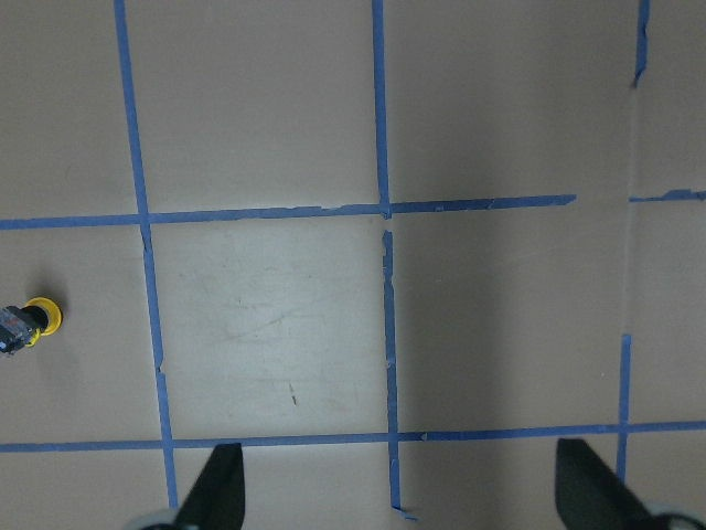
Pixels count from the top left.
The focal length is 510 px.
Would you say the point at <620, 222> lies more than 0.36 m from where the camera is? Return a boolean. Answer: true
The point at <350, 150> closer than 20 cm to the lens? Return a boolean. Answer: false
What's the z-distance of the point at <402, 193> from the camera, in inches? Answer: about 20.1 in
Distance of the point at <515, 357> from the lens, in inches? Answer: about 20.9 in
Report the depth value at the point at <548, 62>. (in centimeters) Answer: about 49.4 cm
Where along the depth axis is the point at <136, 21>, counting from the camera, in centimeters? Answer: about 49.6 cm
